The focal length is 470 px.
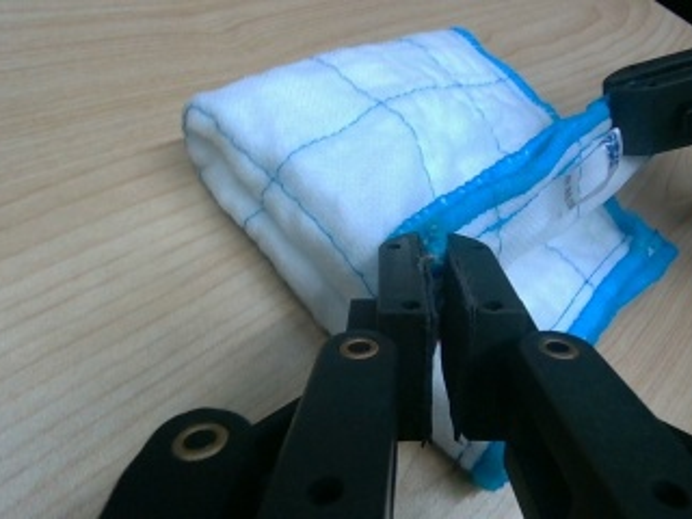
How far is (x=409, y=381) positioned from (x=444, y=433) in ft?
0.125

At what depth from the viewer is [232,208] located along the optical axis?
0.143 m

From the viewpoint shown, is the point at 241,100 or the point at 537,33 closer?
the point at 241,100

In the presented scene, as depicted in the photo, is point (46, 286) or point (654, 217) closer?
point (46, 286)

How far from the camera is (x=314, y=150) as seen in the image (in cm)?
13.0

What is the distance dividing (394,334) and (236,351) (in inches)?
2.38

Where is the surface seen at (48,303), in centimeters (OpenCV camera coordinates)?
(-7.3, 1.1, 12.2)

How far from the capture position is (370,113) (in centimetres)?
14.2

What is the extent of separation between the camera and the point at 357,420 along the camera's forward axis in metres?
0.057

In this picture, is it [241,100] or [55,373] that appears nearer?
[55,373]

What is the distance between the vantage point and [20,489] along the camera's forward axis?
0.327ft

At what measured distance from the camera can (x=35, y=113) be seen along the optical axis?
157 millimetres

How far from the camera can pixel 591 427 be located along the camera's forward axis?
0.052 metres

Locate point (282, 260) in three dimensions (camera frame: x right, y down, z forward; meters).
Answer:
(-0.018, 0.000, 0.134)

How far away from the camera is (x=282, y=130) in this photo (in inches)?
5.21

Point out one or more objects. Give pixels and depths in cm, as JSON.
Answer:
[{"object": "small printed label", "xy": [608, 163], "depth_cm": 14.4}]

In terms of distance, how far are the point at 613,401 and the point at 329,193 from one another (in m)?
0.085

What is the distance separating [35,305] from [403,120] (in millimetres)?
110
